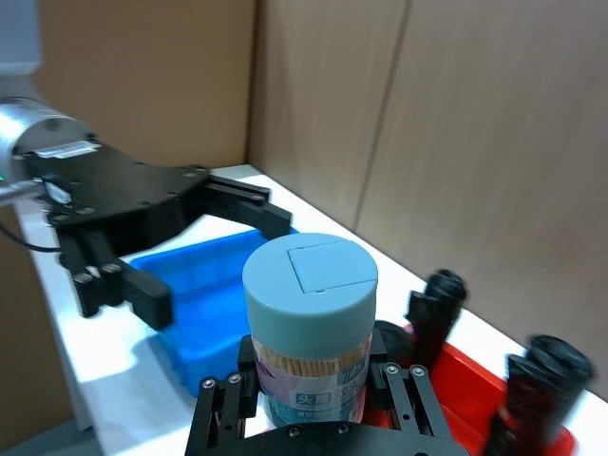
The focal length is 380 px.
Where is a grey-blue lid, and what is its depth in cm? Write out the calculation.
Position in the image: (309, 282)
Edge pixels: (246, 296), (375, 296)
Apparent size = 375 - 246 = 129 px
Physical size: about 4.1 cm
Depth = focal length * physical size / apparent size = 380 * 4.1 / 129 = 12.1 cm
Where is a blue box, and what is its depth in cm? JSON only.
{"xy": [201, 273], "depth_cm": 50.7}
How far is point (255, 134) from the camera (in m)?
0.90
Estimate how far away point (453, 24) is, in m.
0.50
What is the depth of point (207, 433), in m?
0.12
